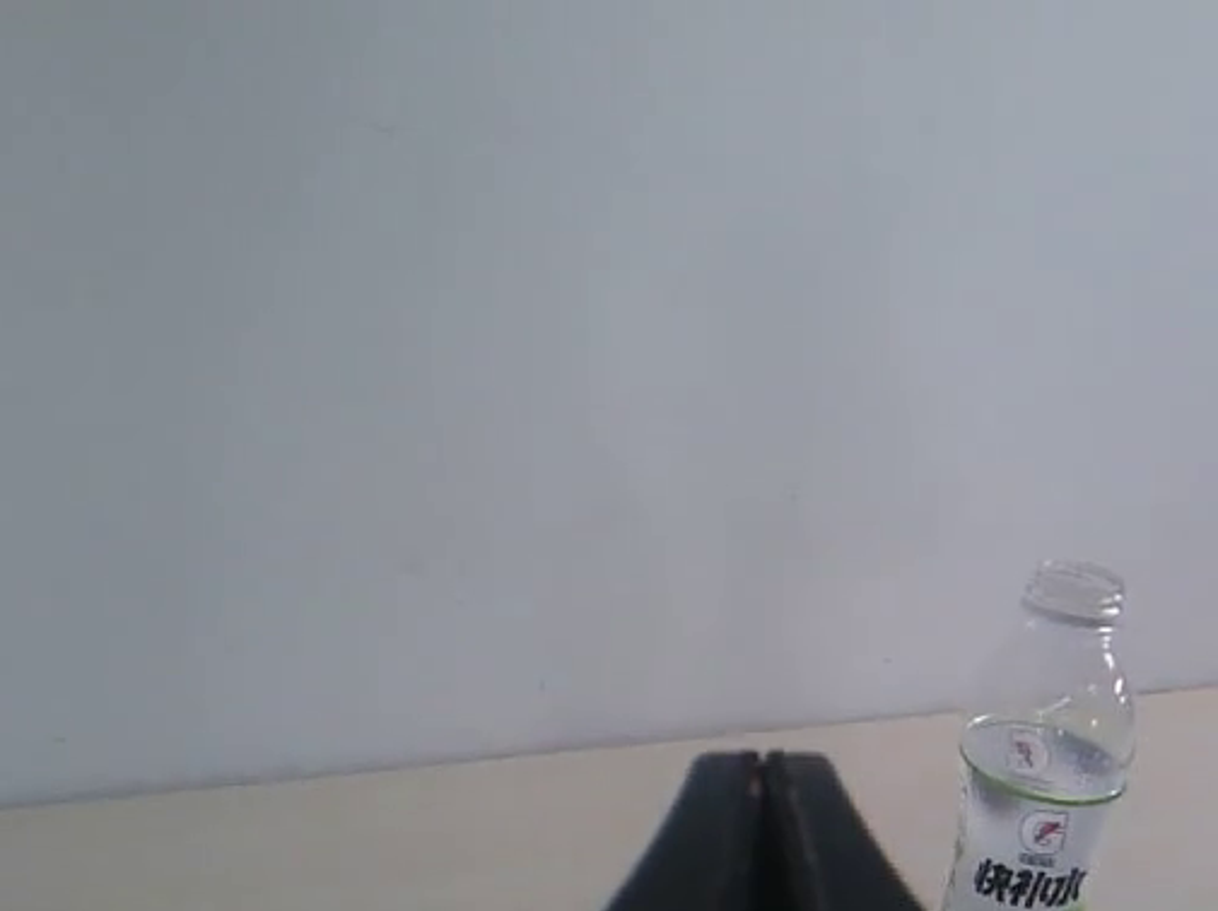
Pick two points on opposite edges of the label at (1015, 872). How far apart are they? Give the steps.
True size ≈ 5.3 cm
Edge pixels: (955, 861), (1086, 886)
Size in the image = √((1086 − 955)² + (886 − 861)²) = 133 px
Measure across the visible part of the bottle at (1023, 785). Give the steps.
True size ≈ 5.8 cm
Edge pixels: (963, 771), (1108, 806)
Size in the image = √((1108 − 963)² + (806 − 771)²) = 149 px
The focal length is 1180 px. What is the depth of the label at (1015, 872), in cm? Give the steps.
Distance = focal length × true size / size in the image = 1180 × 5.3 / 133 = 47.0 cm
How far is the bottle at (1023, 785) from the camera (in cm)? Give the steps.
Distance = focal length × true size / size in the image = 1180 × 5.8 / 149 = 45.9 cm
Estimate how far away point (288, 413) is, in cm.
60.6
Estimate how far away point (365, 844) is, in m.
0.619
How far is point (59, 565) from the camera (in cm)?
59.1
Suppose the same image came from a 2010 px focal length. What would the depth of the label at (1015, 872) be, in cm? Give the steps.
Distance = focal length × true size / size in the image = 2010 × 5.3 / 133 = 80.1 cm
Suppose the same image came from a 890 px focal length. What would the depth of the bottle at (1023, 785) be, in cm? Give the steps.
Distance = focal length × true size / size in the image = 890 × 5.8 / 149 = 34.6 cm
